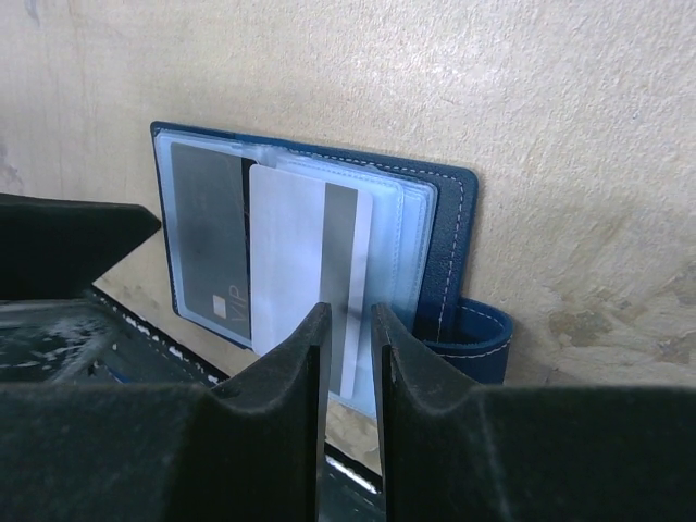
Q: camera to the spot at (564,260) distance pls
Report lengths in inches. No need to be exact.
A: About 5 inches from the camera.
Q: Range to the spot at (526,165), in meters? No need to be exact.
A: Somewhere near 0.12 meters.
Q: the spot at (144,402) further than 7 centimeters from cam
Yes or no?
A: No
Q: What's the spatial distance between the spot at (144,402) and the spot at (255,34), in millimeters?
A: About 158 millimeters, straight-line.
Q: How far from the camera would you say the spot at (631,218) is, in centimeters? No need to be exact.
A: 10 centimeters.
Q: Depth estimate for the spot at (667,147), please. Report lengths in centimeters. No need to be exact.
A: 10 centimeters from the camera.
